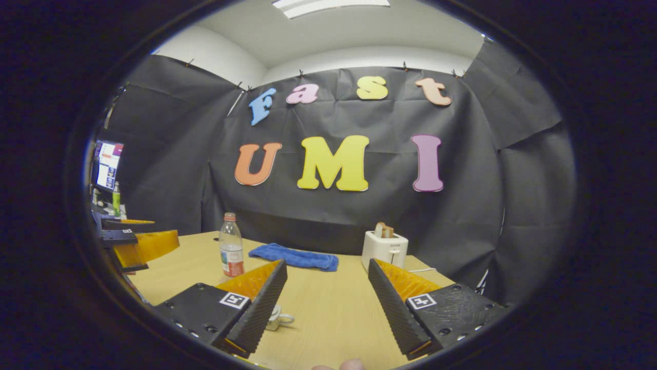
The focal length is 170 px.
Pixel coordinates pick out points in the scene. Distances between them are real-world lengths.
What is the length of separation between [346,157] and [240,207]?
0.641m

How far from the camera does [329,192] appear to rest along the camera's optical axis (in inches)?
29.31

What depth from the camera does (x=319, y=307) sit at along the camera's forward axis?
0.931 feet

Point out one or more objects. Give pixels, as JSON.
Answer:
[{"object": "teapot", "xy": [276, 318]}]

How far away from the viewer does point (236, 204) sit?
81.6cm

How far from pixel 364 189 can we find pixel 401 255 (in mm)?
358

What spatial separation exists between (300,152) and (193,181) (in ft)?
2.483

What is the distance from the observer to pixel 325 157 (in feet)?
2.541

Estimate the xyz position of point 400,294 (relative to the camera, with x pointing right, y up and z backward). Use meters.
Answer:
(0.046, -0.078, -0.078)

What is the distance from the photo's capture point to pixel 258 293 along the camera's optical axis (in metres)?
0.079

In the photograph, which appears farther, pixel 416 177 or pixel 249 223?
pixel 249 223

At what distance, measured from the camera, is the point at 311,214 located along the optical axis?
738mm

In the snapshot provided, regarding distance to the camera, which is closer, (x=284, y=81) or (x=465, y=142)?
(x=465, y=142)

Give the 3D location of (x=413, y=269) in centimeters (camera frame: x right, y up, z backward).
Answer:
(31.6, -34.7, -49.6)

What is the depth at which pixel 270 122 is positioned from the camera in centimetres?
91.0

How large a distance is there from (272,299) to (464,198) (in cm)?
78.1

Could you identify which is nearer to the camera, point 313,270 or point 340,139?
point 313,270

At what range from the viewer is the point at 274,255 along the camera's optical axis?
0.560 metres
